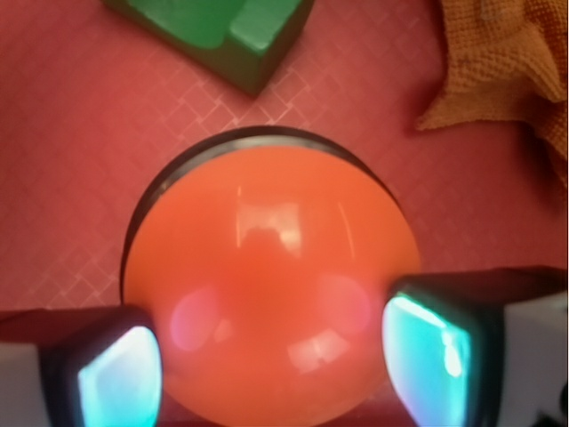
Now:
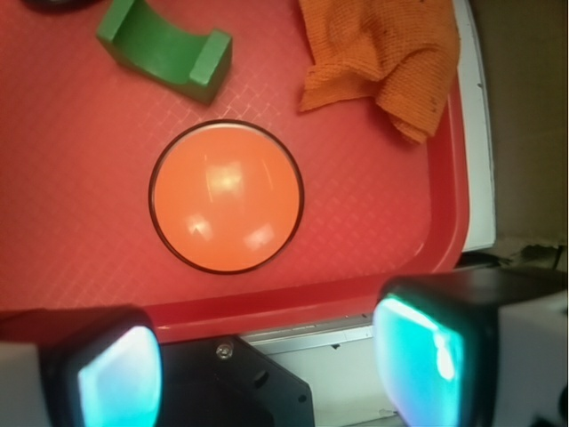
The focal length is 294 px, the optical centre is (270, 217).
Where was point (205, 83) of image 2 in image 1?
[261, 47]
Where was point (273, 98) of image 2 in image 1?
[369, 99]
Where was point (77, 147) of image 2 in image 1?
[18, 145]
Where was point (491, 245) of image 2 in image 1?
out of view
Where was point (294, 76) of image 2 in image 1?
[409, 68]
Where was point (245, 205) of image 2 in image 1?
[314, 317]
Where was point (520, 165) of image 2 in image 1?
out of view
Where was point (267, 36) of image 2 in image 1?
out of view
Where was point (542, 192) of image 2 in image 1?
out of view
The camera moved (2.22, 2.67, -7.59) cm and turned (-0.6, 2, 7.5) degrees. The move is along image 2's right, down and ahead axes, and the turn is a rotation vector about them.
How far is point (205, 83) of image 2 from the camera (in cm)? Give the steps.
Match in image 1: (261, 47)
Lens distortion: small
With the camera's turn undone = (261, 47) rotated by (0.6, -2, -7.5) degrees = (228, 46)
Parallax in y = 46 - 83 = -37 px
Pixels from centre = 46 - 217 = -171 px
Depth = (focal length × move down - pixels from centre × move ahead) / parallax = (294 × 2.67 - (-171) × (-7.59)) / (-37) = (784.98 - 1297.89) / (-37) = -512.91 / (-37) = 13.9 cm
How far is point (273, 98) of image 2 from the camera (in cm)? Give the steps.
Match in image 1: (369, 99)
Lens distortion: small
With the camera's turn undone = (369, 99) rotated by (0.6, -2, -7.5) degrees = (342, 85)
Parallax in x = 342 - 273 = 69 px
Pixels from centre = 342 - 270 = 72 px
Depth = (focal length × move right - pixels from centre × move ahead) / parallax = (294 × 2.22 - 72 × (-7.59)) / 69 = (652.68 - (-546.48)) / 69 = 1199.16 / 69 = 17.4 cm
